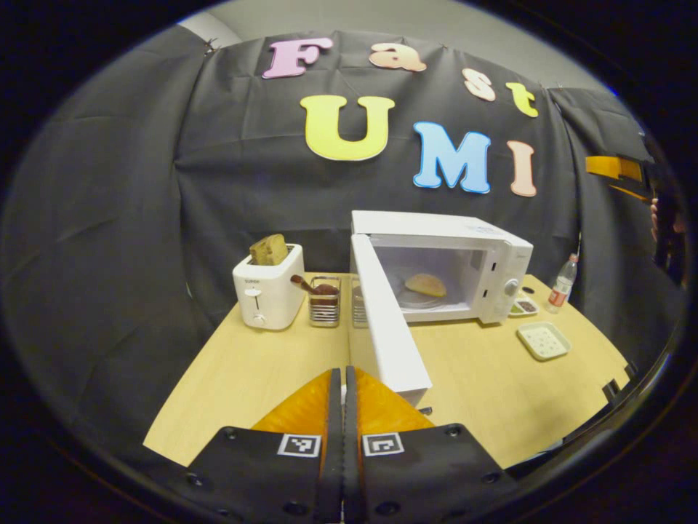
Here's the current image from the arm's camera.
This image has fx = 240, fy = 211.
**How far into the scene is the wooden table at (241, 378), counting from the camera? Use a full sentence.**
From the viewpoint of this photo, the wooden table at (241, 378) is 372 millimeters away.

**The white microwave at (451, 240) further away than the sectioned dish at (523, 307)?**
no

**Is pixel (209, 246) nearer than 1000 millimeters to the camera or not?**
yes

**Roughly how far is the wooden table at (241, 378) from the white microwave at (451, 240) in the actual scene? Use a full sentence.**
The actual distance between the wooden table at (241, 378) and the white microwave at (451, 240) is close to 543 millimeters.

